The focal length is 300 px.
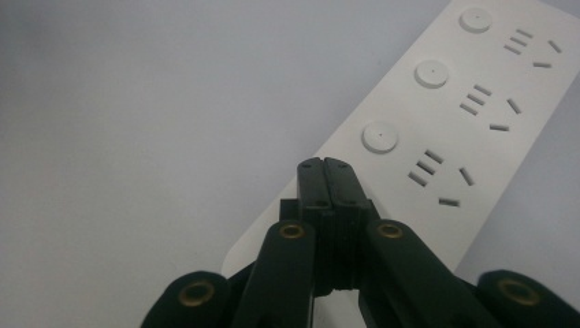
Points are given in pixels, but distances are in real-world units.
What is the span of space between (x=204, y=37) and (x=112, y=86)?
0.066 metres

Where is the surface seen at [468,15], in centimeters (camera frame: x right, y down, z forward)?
(9.2, -7.6, 15.1)

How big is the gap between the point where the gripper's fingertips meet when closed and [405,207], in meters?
0.038

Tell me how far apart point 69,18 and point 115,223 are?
6.41 inches

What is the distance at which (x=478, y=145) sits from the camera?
124mm

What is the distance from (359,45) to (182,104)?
0.382 ft

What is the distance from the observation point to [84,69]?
0.192 meters

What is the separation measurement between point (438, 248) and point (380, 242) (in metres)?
0.058

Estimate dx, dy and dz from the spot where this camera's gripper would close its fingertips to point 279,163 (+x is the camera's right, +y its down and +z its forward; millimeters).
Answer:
(-14, -7, 48)

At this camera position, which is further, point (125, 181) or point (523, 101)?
point (125, 181)

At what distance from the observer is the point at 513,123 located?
0.417 ft

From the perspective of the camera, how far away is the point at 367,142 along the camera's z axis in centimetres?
12.6

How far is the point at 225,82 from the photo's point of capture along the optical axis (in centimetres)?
18.3

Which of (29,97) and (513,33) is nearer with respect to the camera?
(513,33)

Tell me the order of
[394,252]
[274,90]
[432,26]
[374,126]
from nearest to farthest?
[394,252], [374,126], [432,26], [274,90]

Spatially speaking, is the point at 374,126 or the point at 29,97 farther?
the point at 29,97

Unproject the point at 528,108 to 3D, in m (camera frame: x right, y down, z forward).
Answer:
(0.105, -0.024, 0.130)

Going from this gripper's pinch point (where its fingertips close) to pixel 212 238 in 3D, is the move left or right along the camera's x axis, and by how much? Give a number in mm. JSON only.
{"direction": "left", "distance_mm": 47}

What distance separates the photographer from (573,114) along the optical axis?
6.48 inches

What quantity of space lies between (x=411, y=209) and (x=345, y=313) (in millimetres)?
51

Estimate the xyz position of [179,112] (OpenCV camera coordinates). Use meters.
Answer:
(-0.065, -0.030, 0.176)

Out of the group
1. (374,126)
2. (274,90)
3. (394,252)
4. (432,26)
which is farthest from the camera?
(274,90)

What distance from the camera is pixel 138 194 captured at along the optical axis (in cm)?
15.7

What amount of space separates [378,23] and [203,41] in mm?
117

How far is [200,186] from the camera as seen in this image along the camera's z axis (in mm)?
157

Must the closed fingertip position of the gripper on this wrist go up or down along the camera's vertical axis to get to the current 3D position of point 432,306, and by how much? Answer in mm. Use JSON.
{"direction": "down", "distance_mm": 17}

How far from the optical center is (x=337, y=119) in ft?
0.557
